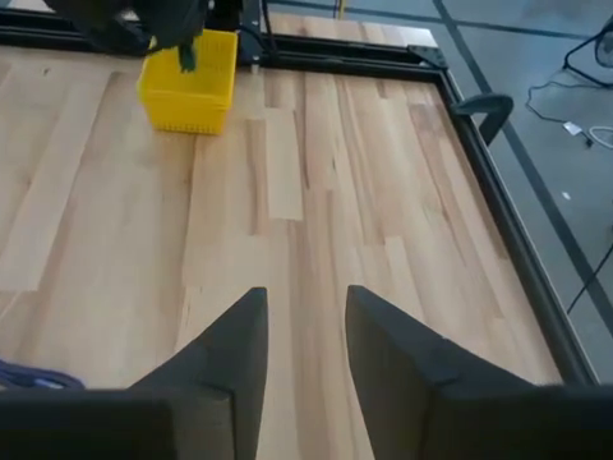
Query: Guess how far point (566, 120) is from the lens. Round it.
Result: About 235 centimetres from the camera.
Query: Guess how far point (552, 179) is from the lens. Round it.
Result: About 203 centimetres from the camera.
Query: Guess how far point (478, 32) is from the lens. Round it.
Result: About 282 centimetres from the camera.
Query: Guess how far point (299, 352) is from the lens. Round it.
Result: About 40 centimetres from the camera.
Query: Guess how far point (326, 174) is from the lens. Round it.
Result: About 55 centimetres from the camera.
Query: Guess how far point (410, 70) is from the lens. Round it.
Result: About 71 centimetres from the camera.
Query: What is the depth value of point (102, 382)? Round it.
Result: Looks like 35 centimetres.
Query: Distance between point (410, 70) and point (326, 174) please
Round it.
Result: roughly 29 centimetres
